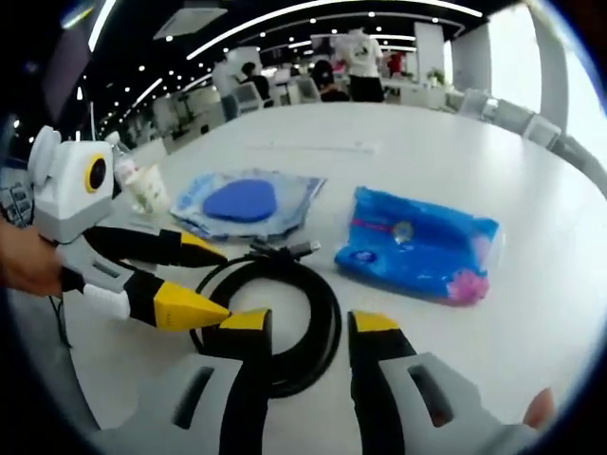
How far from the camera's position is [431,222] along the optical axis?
0.463ft

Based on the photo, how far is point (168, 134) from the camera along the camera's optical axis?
12.869ft

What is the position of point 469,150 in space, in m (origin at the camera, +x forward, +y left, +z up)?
(0.312, -0.355, 0.161)

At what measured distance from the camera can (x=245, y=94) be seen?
228.9 centimetres

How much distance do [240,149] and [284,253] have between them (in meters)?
0.38

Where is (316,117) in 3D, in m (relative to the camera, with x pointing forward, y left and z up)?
(0.589, -0.028, 0.346)

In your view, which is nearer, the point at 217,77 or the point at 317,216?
the point at 317,216

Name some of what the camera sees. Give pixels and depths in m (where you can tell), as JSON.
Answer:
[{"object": "small plastic bottle", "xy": [123, 171]}, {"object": "patterned paper cup", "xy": [152, 195], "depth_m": 0.252}, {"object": "coiled black cable", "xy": [285, 314]}, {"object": "crinkled blue plastic pouch", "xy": [421, 256], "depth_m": 0.140}, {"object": "large table", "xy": [531, 314]}]

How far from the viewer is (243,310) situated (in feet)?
0.47

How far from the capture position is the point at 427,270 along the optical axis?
130 millimetres

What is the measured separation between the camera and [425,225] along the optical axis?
14.4 centimetres

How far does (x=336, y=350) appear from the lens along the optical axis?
0.363 feet

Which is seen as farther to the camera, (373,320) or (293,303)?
(293,303)

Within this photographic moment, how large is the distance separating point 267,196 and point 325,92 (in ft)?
7.81

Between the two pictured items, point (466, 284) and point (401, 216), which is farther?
point (401, 216)

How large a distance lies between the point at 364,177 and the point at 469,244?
0.17 m

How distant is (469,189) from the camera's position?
21.3cm

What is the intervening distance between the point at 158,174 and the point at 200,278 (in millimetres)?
219
